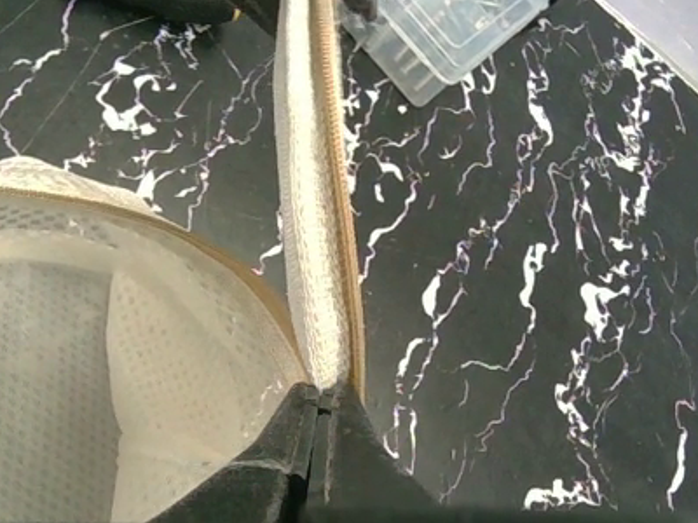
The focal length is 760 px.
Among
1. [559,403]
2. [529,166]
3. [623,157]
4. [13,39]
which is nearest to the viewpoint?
[13,39]

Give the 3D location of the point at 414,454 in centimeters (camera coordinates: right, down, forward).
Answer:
(3.2, 9.5, 36.6)

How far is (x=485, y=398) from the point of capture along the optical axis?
0.403 metres

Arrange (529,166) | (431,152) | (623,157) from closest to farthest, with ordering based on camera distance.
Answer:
(431,152)
(529,166)
(623,157)

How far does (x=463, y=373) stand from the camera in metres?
0.402

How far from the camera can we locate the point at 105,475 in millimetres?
283

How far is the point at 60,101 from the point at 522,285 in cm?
27.2

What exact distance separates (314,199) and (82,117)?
0.246 metres

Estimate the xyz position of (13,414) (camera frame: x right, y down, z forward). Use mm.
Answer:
(-126, 57, 281)

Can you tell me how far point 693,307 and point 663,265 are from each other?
1.44 inches

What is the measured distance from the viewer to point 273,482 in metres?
0.091

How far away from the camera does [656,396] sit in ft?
1.555

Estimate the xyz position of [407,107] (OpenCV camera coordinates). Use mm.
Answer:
(36, -93, 468)

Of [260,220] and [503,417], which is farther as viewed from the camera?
[503,417]

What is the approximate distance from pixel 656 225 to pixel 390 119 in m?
0.231

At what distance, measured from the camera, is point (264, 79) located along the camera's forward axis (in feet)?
1.370

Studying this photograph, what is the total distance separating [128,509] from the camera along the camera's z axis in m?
0.272

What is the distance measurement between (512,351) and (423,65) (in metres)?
0.172

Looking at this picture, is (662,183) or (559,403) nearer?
(559,403)

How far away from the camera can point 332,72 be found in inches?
6.06

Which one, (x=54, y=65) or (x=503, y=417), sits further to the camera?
(x=503, y=417)

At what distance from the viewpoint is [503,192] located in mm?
479

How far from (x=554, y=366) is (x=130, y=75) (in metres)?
0.280
